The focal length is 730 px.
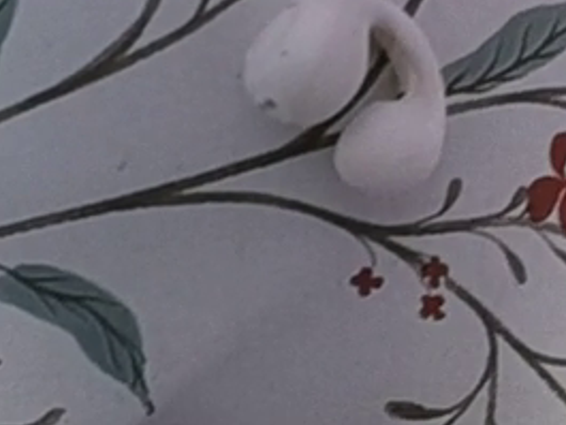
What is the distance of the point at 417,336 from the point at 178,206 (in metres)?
0.039

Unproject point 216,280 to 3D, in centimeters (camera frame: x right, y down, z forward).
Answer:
(-0.9, 0.9, 9.8)

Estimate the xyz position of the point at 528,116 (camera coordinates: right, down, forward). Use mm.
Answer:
(36, -13, 101)

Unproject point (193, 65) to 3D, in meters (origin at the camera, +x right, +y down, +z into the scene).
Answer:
(-0.012, -0.019, 0.094)

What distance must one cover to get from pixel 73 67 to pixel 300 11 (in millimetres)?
31

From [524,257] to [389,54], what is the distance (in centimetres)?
3.6

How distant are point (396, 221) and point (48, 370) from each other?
5.2 centimetres

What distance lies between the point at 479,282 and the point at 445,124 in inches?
0.91

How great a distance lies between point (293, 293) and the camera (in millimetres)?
99

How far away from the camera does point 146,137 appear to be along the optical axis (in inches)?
3.71

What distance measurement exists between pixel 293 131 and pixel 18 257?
4.1 cm

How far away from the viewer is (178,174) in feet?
0.313

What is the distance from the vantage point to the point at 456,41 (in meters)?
0.099

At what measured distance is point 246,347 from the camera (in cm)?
9.9

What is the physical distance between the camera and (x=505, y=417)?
106 mm

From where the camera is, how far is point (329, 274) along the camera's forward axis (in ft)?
0.327

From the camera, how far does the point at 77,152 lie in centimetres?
9.3

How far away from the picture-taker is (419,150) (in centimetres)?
9.3
